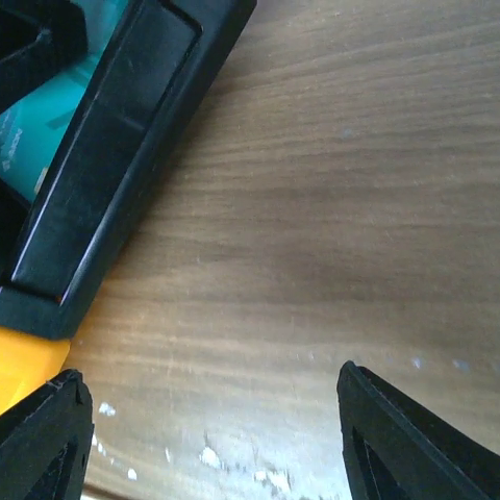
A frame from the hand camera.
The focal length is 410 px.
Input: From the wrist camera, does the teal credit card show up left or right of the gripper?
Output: Left
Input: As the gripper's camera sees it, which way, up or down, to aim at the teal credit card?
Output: Up
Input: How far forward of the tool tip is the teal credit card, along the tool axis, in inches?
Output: About 3.7 inches
